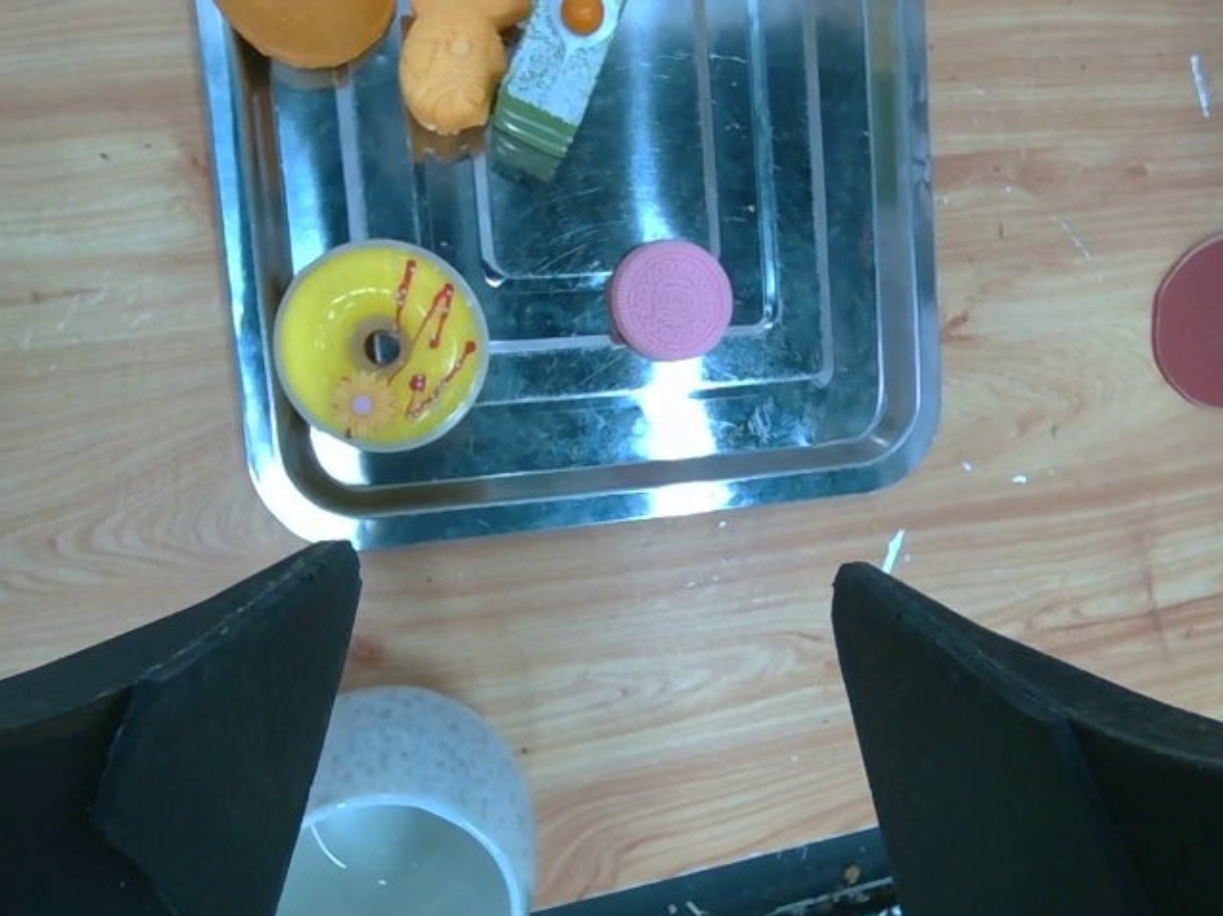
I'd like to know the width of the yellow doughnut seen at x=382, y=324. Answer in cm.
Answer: 6.6
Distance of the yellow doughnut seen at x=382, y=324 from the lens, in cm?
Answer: 26.5
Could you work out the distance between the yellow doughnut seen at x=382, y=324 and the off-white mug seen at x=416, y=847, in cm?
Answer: 18.4
